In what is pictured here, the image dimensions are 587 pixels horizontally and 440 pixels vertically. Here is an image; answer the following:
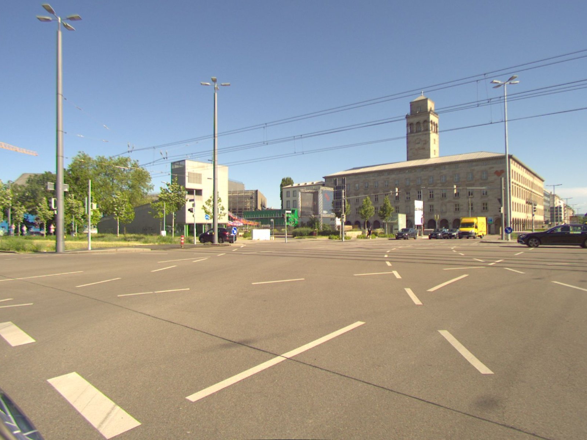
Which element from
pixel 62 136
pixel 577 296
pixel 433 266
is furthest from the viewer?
pixel 62 136

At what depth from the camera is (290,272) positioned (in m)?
10.9

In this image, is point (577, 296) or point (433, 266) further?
point (433, 266)

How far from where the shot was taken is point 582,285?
7.93 meters

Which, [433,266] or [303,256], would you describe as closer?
[433,266]

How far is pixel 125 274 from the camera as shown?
37.4 feet

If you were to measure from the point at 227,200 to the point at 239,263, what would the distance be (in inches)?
2289

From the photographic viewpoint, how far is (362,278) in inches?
376

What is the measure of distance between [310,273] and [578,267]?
8.17 metres

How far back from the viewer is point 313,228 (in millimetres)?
66347

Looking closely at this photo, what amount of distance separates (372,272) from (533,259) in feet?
24.4

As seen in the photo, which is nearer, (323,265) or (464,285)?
(464,285)

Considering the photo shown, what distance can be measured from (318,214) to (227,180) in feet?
62.1

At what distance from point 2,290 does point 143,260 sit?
714 cm

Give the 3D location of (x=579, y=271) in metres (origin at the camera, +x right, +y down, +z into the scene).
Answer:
(7.95, 1.38, 10.25)

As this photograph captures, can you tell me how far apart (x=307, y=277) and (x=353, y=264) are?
131 inches

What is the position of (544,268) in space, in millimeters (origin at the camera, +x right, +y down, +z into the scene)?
(7504, 1414, 10980)

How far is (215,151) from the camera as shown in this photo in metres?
33.2

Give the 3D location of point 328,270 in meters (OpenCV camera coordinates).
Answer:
(1.07, 1.51, 11.17)

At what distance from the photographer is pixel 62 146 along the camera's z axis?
74.6 ft

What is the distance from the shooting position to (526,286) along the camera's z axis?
797 centimetres

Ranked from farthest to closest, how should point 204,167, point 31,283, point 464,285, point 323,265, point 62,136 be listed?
point 204,167, point 62,136, point 323,265, point 31,283, point 464,285

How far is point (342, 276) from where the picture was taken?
32.7 ft
